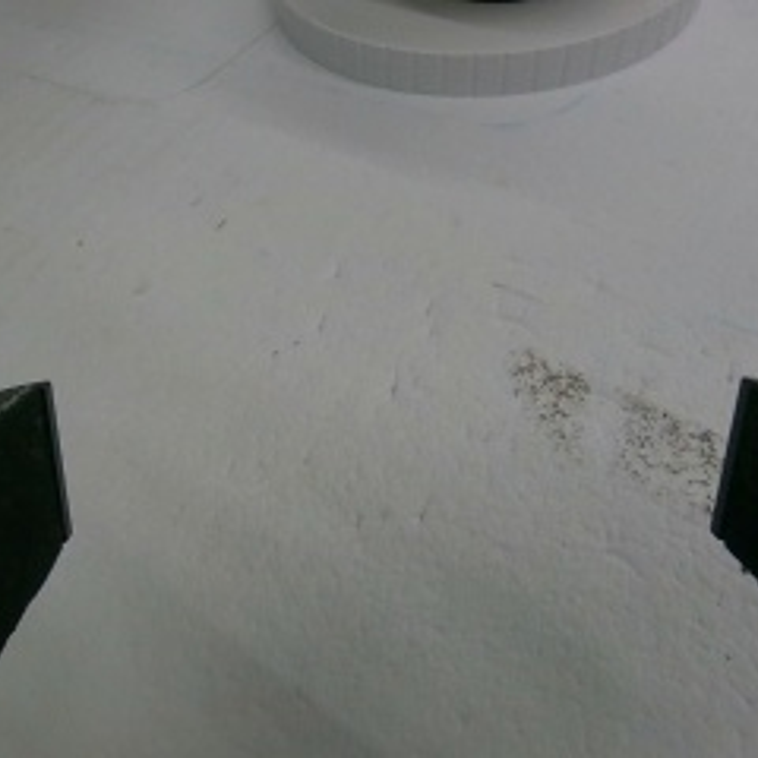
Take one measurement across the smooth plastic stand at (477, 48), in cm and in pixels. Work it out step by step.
True size ≈ 12.5 cm
Edge pixels: (301, 48), (658, 48)
Size in the image = 658 - 301 = 357 px
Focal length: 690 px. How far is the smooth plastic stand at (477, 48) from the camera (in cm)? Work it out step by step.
Depth = focal length × true size / size in the image = 690 × 12.5 / 357 = 24.2 cm
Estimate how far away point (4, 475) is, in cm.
8.2
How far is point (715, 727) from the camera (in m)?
0.116
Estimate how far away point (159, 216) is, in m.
0.213
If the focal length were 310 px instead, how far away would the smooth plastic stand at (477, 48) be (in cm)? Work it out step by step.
Depth = focal length × true size / size in the image = 310 × 12.5 / 357 = 10.9 cm
